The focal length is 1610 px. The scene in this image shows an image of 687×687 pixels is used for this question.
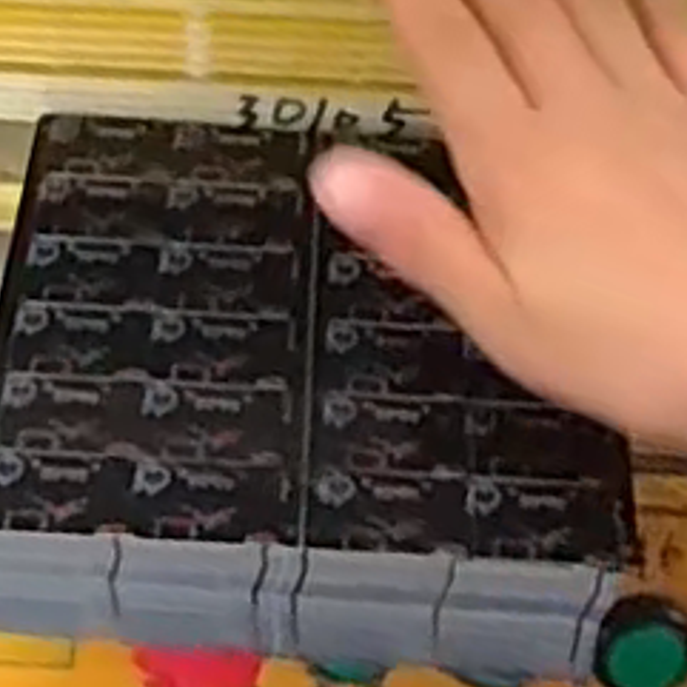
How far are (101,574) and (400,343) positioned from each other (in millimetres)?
100

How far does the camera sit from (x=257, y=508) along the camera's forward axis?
15.62 inches

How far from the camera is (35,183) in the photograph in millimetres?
457

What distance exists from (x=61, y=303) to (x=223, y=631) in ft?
0.322

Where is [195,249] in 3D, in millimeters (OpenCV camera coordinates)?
(-41, -26, 447)

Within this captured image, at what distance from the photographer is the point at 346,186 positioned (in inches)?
14.94

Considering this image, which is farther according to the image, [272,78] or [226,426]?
[272,78]

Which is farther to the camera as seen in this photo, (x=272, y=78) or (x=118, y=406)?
(x=272, y=78)

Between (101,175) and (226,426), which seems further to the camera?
(101,175)

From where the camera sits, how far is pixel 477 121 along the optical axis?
38.6 cm

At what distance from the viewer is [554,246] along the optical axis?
36.8 cm

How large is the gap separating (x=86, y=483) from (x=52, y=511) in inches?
0.48

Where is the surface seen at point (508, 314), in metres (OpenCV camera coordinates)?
(0.037, -0.006, 0.366)

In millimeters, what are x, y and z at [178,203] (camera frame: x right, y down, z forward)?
(-47, -40, 458)

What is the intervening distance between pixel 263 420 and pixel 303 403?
0.038 feet

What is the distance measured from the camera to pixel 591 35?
0.397 meters

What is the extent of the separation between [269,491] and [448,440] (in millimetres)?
49

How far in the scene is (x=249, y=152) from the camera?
18.46 inches

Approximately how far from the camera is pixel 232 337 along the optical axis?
42.9 centimetres

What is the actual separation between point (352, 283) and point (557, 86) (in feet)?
0.288

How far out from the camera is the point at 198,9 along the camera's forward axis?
45.6cm
